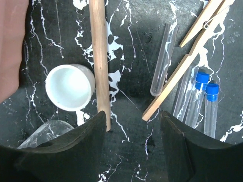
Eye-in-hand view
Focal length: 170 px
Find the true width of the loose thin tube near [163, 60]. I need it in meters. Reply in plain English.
Looks like 0.014 m.

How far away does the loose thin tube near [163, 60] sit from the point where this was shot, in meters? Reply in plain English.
Looks like 0.176 m.

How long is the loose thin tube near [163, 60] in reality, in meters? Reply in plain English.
0.078 m or so.

